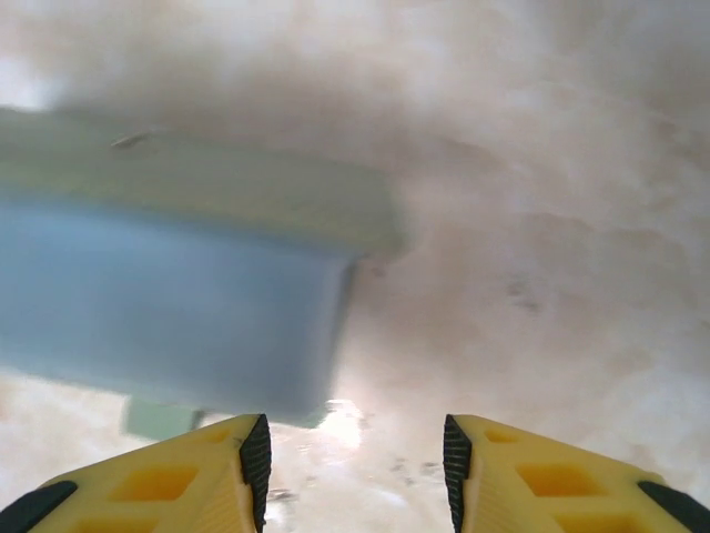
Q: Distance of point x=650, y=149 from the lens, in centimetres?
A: 13.9 cm
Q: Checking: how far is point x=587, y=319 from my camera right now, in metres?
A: 0.149 m
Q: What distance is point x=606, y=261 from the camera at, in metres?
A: 0.145 m
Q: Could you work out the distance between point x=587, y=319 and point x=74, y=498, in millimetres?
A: 149 mm
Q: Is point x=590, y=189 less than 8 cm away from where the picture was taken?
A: nope
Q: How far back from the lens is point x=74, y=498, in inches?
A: 2.4 in
